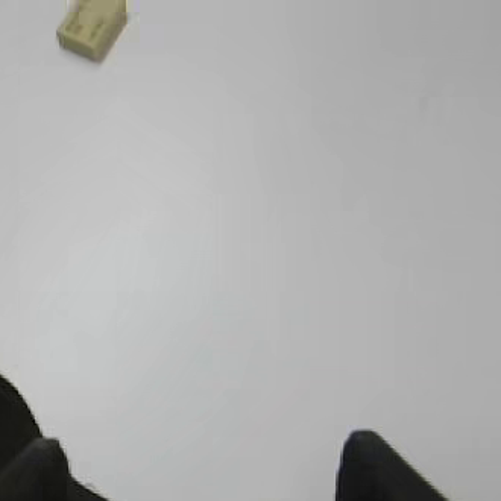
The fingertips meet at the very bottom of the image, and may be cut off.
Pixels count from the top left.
The gap between the jaw tips and the eraser near <93, 23> is about 11.8 in.
